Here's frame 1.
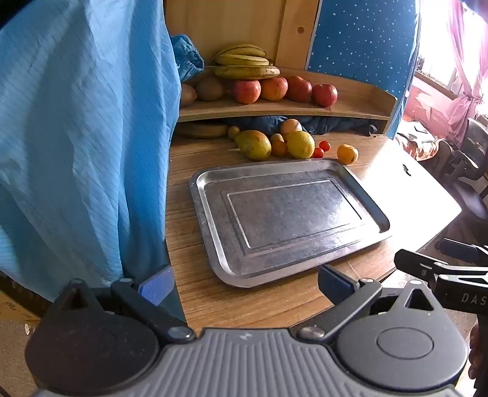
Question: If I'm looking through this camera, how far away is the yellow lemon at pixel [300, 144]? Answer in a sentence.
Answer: Seen from the camera, the yellow lemon at pixel [300, 144] lies at a depth of 390 mm.

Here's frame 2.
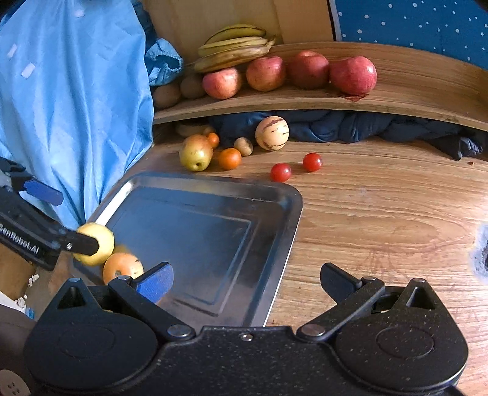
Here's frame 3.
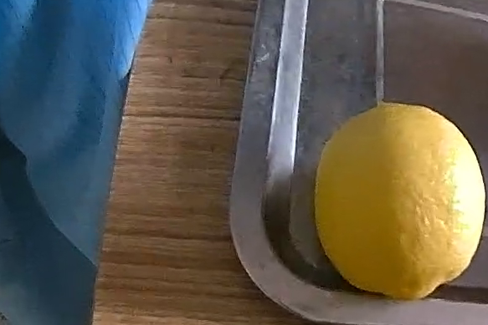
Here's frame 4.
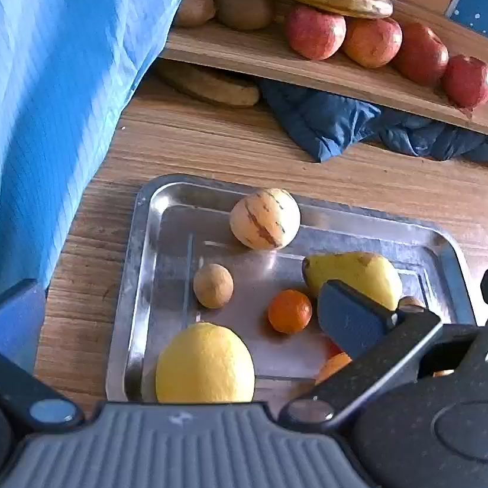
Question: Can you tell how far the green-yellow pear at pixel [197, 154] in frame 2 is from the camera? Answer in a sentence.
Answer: The green-yellow pear at pixel [197, 154] in frame 2 is at a depth of 306 mm.

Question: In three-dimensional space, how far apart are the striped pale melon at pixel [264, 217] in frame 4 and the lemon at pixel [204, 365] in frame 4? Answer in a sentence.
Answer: The Euclidean distance from the striped pale melon at pixel [264, 217] in frame 4 to the lemon at pixel [204, 365] in frame 4 measures 108 mm.

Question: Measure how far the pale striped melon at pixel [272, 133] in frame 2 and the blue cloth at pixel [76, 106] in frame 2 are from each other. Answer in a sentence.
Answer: The segment joining the pale striped melon at pixel [272, 133] in frame 2 and the blue cloth at pixel [76, 106] in frame 2 has a length of 330 mm.

